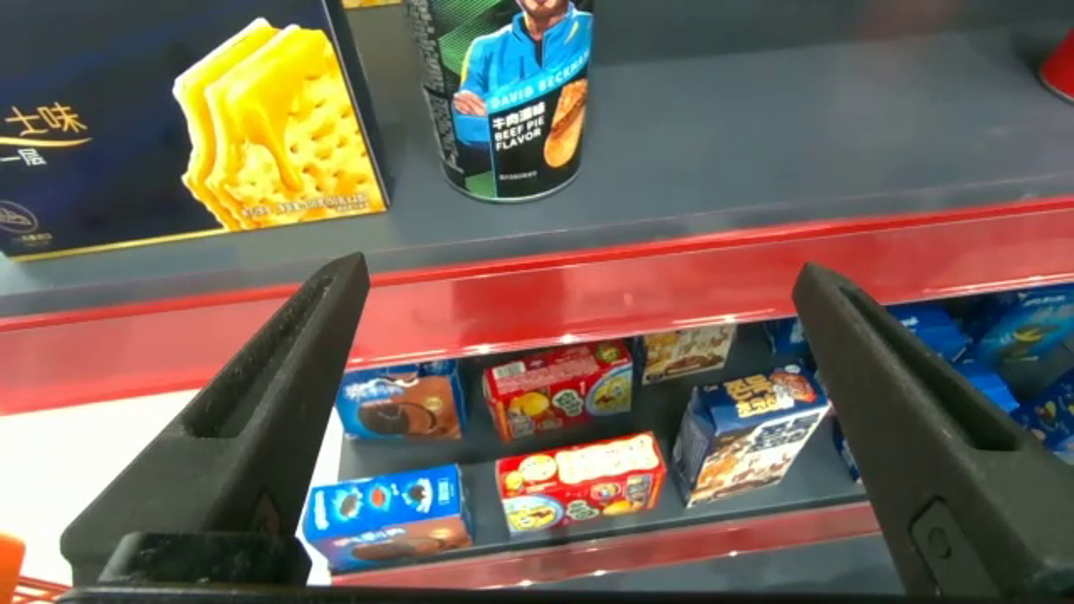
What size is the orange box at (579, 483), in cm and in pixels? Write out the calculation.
Actual size ≈ 14.3 cm
Endpoints: (502, 498), (665, 467)
Size in the image = √((665 - 502)² + (498 - 467)²) = 166 px
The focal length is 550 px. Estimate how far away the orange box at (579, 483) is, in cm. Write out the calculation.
Distance = focal length × actual size / size in the image = 550 × 14.3 / 166 = 47.4 cm
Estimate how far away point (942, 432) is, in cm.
8.0
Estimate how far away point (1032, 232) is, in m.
0.234
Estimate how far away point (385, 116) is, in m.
0.274
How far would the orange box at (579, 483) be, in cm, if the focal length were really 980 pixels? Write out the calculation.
Distance = focal length × actual size / size in the image = 980 × 14.3 / 166 = 84.4 cm
